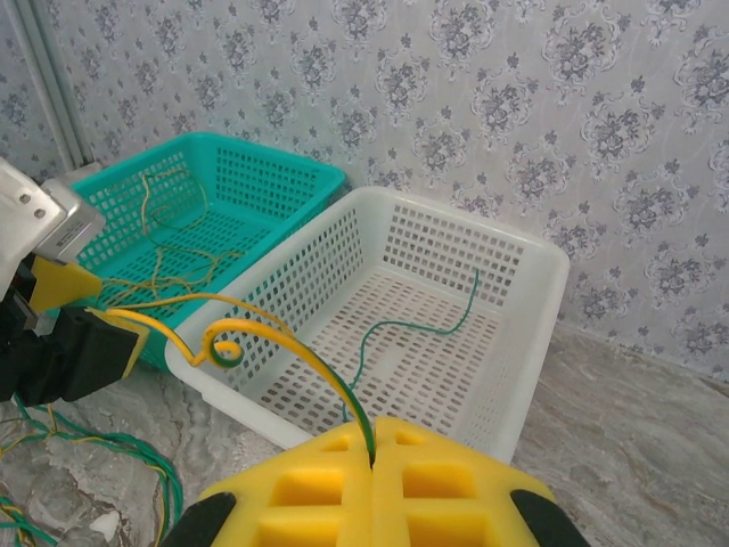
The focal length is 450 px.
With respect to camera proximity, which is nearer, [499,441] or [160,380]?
[499,441]

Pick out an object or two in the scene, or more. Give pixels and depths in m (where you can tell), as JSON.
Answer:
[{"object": "white basket", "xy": [535, 262], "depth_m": 0.494}, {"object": "green strand", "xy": [359, 410]}, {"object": "yellow strand", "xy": [273, 331]}]

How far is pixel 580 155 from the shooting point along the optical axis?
1.492 ft

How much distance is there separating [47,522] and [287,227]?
0.32m

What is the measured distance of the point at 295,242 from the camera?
0.46m

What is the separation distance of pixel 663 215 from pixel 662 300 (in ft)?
0.34

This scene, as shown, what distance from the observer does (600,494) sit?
1.246ft

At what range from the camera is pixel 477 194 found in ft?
1.73

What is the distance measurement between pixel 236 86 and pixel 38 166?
0.44 meters

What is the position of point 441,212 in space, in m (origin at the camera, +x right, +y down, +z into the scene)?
(0.090, -0.074, 0.534)

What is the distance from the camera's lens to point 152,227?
24.10 inches

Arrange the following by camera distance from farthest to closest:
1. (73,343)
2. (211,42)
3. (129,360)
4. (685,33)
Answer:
(211,42) > (685,33) > (129,360) > (73,343)

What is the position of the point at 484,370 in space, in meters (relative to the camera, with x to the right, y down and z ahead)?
(0.125, 0.103, 0.470)

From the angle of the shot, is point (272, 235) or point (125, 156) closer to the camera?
point (272, 235)

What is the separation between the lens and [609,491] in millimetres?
382

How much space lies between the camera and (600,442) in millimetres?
419

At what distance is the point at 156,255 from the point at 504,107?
1.511 feet

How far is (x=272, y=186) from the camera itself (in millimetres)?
628
